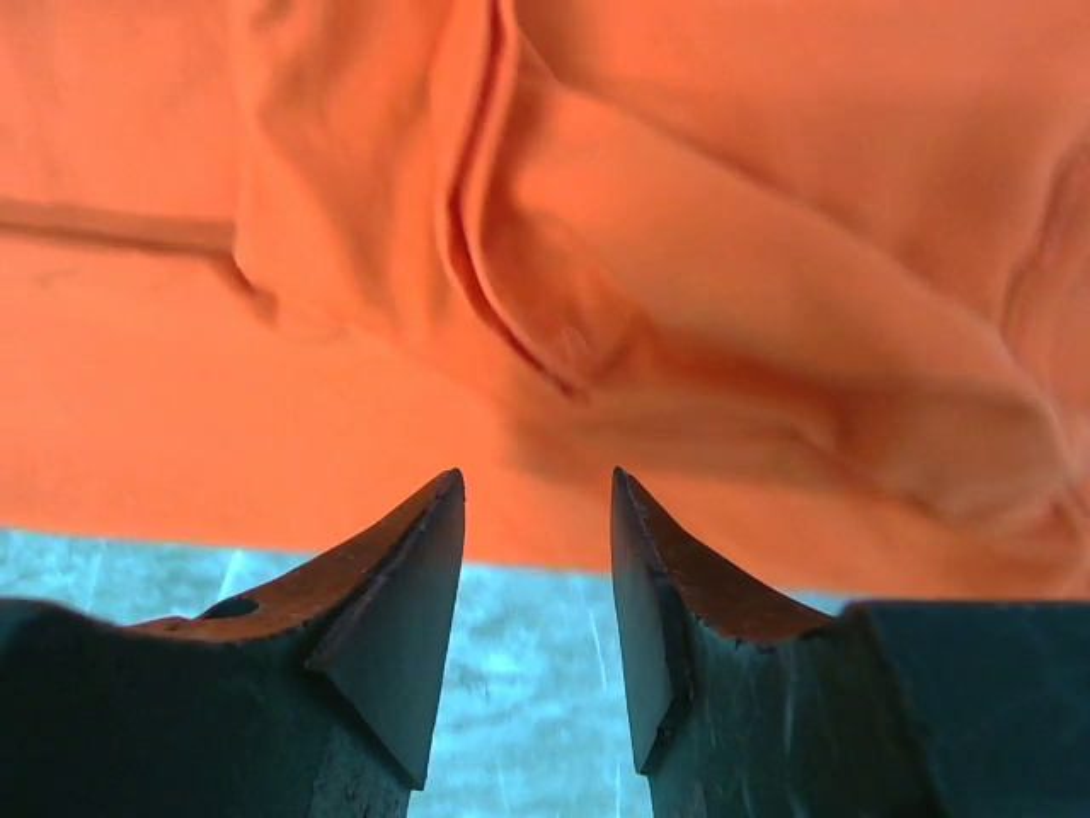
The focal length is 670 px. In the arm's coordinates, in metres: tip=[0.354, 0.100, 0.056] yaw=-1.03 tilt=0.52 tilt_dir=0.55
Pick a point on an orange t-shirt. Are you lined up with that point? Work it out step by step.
Orange t-shirt: pixel (751, 254)
Spot straight below the gripper: (542, 422)
Offset right in the picture ≈ 0.050 m
Offset up in the picture ≈ 0.048 m
Picture right, in the arm's axes = (cos(yaw), sin(yaw)) = (cos(-1.03), sin(-1.03)) = (0.515, -0.857)
Picture up, in the arm's axes = (-sin(yaw), cos(yaw)) = (0.857, 0.515)
Move = offset right × picture right + offset up × picture up = 0.050 × (0.515, -0.857) + 0.048 × (0.857, 0.515) = (0.067, -0.018) m
Goal = tip + move = (0.354, 0.100) + (0.067, -0.018) = (0.421, 0.082) m
Length of the move = √(0.067² + (-0.018)²) = 0.069 m
Lined up (within 0.02 m)? 0.069 ≥ 0.02, so no
